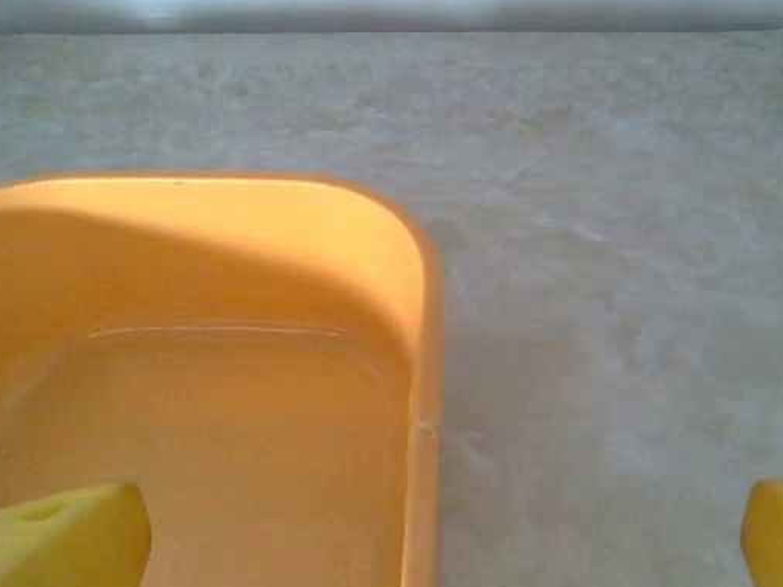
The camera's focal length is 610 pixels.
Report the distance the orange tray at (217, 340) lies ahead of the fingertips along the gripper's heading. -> 4.8 inches
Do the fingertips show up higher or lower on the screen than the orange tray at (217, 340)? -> lower
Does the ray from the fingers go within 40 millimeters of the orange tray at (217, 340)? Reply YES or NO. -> NO
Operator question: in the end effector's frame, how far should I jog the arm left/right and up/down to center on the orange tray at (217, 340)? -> left 3.3 inches, down 1.6 inches
